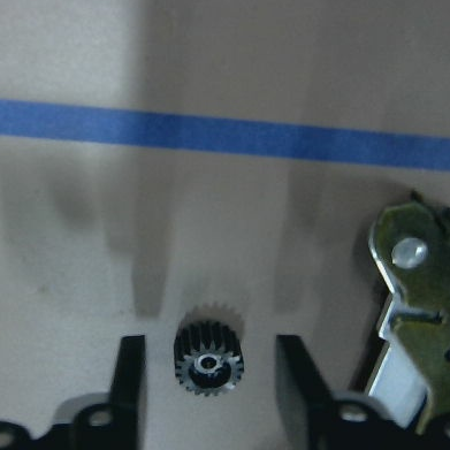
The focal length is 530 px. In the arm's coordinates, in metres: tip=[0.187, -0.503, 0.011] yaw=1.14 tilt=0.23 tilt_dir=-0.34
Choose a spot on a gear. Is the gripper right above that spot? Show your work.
Gear: at (211, 365)
Going straight down, the gripper lands at: (208, 356)
Gap right in the image ≈ 0.000 m
Gap up in the image ≈ -0.005 m
Image right, in the arm's axes = (cos(yaw), sin(yaw)) = (cos(1.14), sin(1.14)) = (0.418, 0.909)
Image up, in the arm's axes = (-sin(yaw), cos(yaw)) = (-0.909, 0.418)
Move = gap right × image right + gap up × image up = 0.000 × (0.418, 0.909) + (-0.005) × (-0.909, 0.418) = (0.005, -0.002) m
Target = tip + move = (0.187, -0.503) + (0.005, -0.002) = (0.192, -0.505) m
Distance to move = √(0.005² + (-0.002)²) = 0.005 m
Lined up (within 0.02 m)? 0.005 < 0.02, so yes
